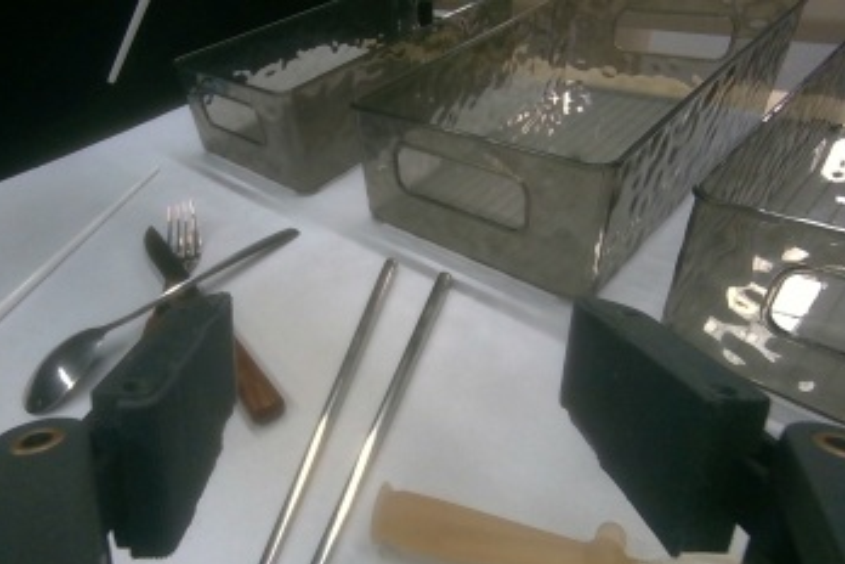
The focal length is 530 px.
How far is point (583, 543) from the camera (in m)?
0.166
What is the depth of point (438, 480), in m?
0.202
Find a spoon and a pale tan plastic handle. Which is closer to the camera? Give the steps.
Spoon: pixel (64, 368), depth ≈ 26.8 cm
Pale tan plastic handle: pixel (426, 526), depth ≈ 17.5 cm
Depths: 17.5 < 26.8
Answer: pale tan plastic handle
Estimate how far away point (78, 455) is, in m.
0.062
